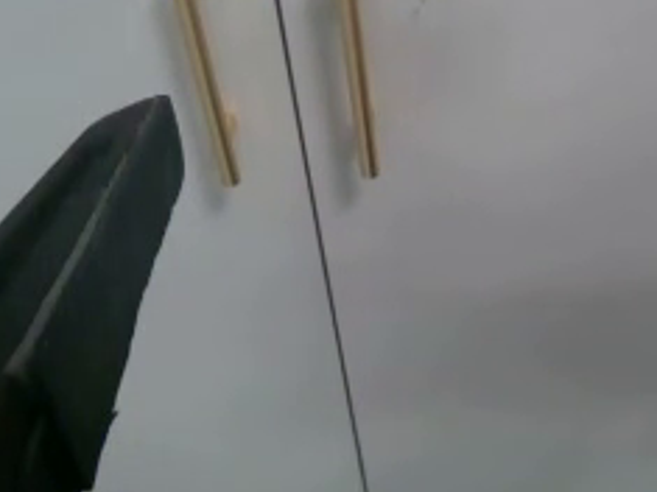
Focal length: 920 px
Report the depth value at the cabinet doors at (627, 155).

Approx. 55 centimeters.

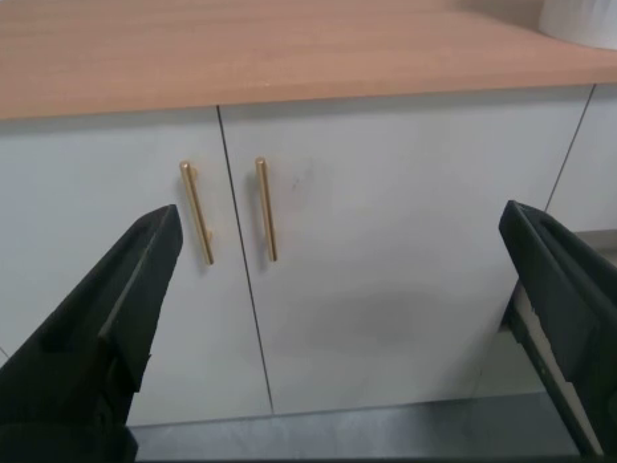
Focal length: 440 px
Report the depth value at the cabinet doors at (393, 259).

Approx. 60 centimeters.

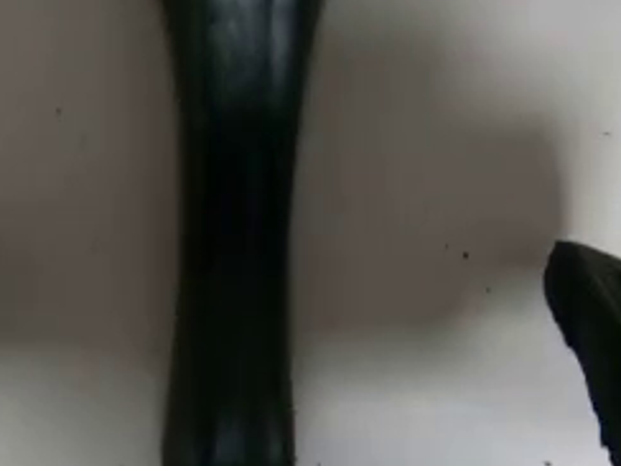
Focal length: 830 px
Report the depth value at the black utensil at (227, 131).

Approx. 12 centimeters.

